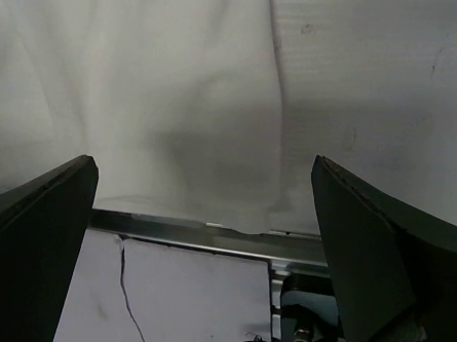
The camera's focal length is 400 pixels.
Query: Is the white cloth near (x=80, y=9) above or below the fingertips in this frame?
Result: Above
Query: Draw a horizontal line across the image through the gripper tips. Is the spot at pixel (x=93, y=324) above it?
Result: No
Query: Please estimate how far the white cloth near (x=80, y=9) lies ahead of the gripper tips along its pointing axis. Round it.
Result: About 7 cm
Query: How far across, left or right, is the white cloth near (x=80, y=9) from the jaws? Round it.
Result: Left: 6 cm
